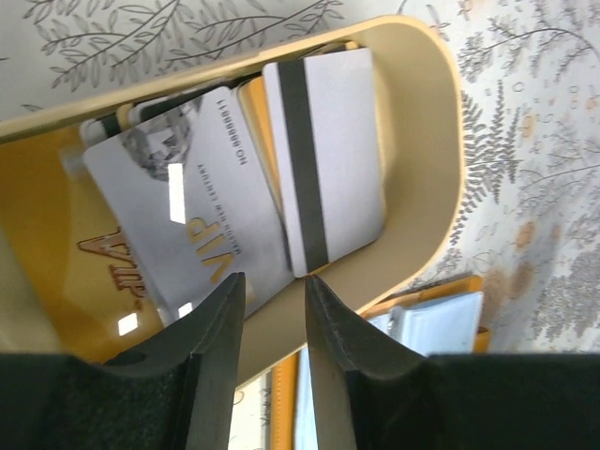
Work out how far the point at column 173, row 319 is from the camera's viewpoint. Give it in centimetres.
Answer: 14.4
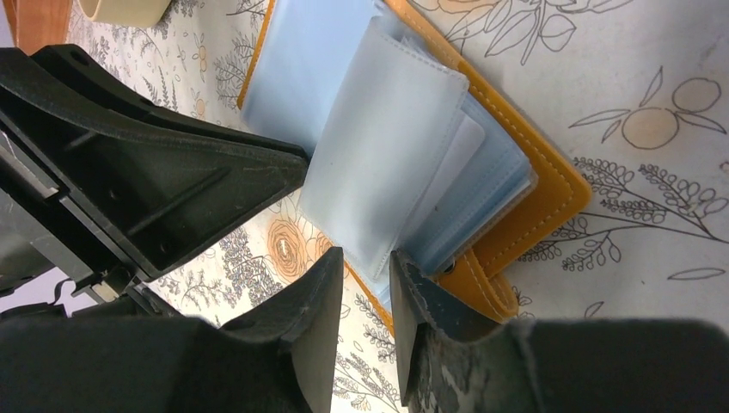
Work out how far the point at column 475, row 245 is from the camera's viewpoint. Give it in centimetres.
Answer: 12.7
